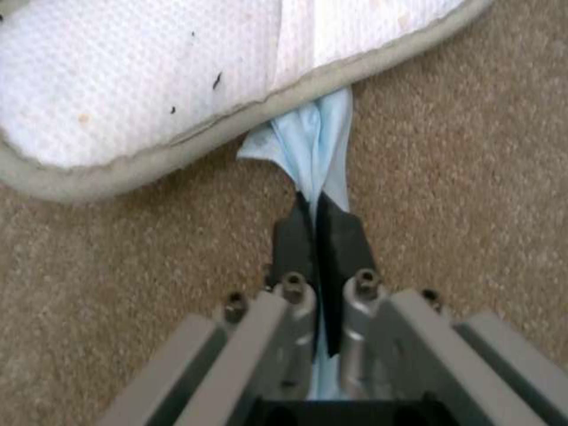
Query: Identify whichever of the spot at (298, 251) and the spot at (487, 267) lies farther from the camera.
Result: the spot at (487, 267)
Query: Distance from camera: which is greater, the spot at (478, 194) or the spot at (173, 56)?
Result: the spot at (478, 194)
Query: Let me know the depth of the spot at (408, 301). Round it.
Result: 8 cm
Query: How far off is the spot at (229, 73) from whoever took this picture? Round it.
Result: 12 cm
Query: If I drew a straight line from the spot at (478, 194) to the spot at (298, 251), how long would it be? Round it.
Result: 12 cm
Query: what is distance of the spot at (86, 86) to the camera
Round it.
Result: 12 cm
